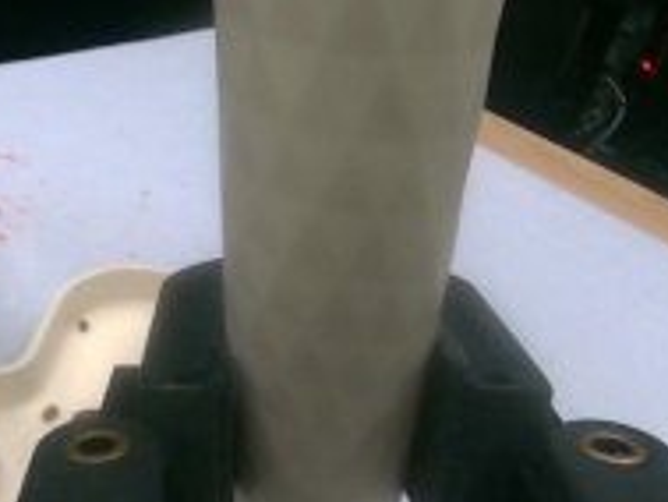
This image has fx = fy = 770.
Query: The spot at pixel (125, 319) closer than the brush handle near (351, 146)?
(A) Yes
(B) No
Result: (B)
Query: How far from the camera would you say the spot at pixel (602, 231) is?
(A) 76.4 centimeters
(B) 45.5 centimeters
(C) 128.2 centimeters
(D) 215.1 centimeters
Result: (B)
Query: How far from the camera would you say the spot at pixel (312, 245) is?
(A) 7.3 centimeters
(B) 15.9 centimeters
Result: (A)
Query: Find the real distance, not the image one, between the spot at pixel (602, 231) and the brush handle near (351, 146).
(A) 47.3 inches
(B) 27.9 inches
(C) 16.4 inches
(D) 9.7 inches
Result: (C)
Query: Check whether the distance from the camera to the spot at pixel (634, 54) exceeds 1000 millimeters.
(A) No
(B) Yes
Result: (B)
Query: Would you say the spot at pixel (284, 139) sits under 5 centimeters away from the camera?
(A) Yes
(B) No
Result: (B)
